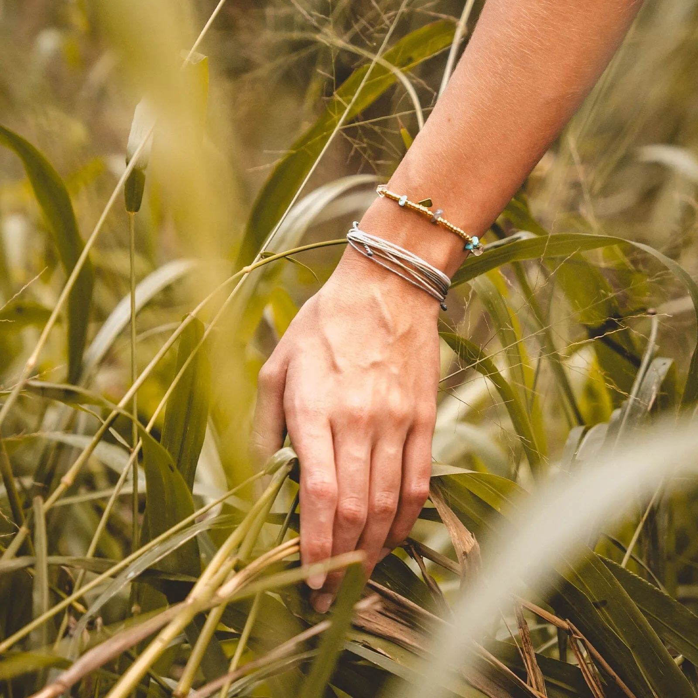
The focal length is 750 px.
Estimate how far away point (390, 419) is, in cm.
33.8
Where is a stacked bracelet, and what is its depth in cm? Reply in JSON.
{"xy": [432, 218], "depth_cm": 35.6}
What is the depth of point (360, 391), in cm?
33.6
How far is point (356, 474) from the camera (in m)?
0.327
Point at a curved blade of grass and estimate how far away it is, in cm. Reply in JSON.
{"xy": [326, 127], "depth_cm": 42.5}
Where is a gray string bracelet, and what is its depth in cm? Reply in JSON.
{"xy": [401, 263], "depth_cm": 35.2}
